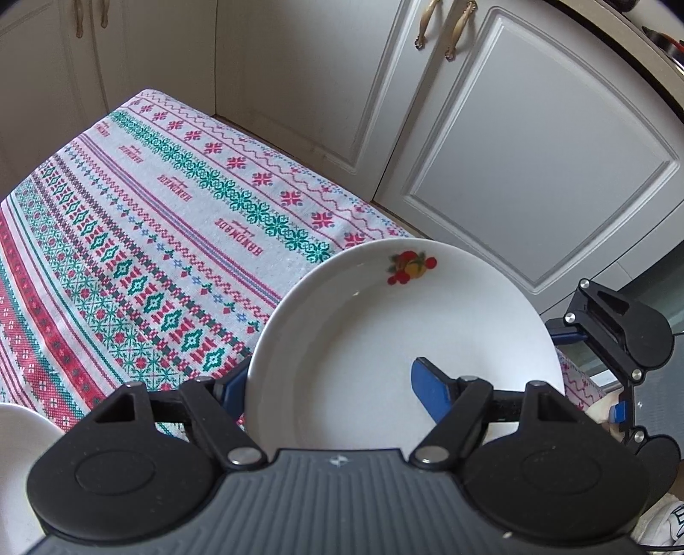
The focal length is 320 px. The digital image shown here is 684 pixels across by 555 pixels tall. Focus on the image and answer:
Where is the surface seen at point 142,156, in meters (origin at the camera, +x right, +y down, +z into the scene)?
(-0.170, -0.113, 0.220)

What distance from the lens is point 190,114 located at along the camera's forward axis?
0.251 meters

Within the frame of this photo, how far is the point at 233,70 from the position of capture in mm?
760

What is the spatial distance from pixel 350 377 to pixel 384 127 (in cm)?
66.0

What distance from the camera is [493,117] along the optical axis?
50.9 cm

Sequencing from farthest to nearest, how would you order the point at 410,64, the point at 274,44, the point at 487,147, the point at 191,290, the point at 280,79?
the point at 280,79 > the point at 274,44 > the point at 487,147 > the point at 410,64 > the point at 191,290

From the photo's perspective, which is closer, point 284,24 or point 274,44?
point 284,24

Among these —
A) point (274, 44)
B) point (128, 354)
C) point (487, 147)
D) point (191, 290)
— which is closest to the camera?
point (128, 354)

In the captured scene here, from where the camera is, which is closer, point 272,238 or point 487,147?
point 272,238

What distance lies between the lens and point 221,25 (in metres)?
0.638

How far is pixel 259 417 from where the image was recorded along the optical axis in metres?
0.129

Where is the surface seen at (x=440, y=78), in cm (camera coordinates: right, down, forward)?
(20.1, -41.8, 51.3)

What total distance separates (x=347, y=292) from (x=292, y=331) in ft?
0.124

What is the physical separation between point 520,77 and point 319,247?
536 mm

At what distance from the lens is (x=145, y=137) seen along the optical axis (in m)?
0.229

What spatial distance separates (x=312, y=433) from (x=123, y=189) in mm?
224

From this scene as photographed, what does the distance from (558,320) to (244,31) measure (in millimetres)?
947

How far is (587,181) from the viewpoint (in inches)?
18.49

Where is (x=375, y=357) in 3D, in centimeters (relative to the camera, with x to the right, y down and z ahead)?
(1.9, 3.7, 16.5)

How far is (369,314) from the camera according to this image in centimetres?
17.1

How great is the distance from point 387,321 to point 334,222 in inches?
3.44

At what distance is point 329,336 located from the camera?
0.525 feet

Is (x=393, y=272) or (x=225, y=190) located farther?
(x=225, y=190)
